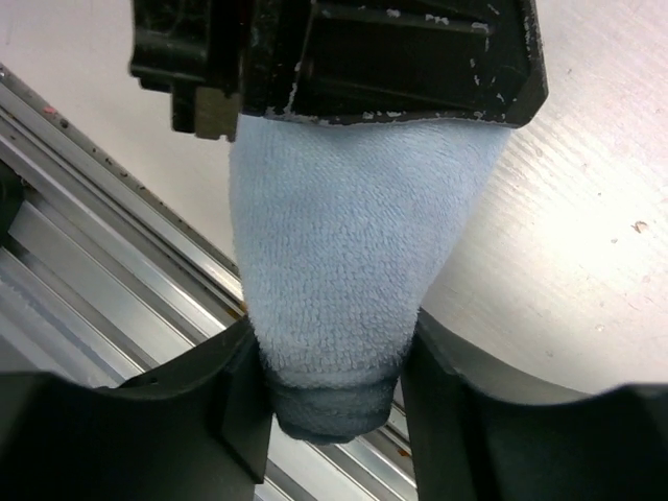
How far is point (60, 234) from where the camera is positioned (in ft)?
0.664

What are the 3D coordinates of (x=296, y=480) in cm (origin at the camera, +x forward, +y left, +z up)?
(19.1, 2.1, -10.5)

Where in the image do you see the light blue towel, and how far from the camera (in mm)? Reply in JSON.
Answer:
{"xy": [344, 240], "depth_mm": 102}

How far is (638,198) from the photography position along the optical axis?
0.148m

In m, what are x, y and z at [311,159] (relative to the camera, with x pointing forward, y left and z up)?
(0.102, 0.008, 0.024)

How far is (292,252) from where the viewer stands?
4.06 inches

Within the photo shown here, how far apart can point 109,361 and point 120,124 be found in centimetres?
11.6

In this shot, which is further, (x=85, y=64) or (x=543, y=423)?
(x=85, y=64)

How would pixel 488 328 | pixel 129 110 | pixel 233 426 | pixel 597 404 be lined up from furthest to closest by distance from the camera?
pixel 129 110 > pixel 488 328 > pixel 233 426 > pixel 597 404

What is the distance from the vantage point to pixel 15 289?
21.1 cm

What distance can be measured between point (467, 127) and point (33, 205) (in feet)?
0.693

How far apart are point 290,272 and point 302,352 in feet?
0.067

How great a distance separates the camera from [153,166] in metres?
0.189

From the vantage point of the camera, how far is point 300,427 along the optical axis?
0.114 metres

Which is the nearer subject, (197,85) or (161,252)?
(197,85)

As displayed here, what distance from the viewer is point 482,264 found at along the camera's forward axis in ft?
0.534

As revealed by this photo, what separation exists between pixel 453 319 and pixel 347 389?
0.075 metres

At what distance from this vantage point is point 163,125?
0.609 feet
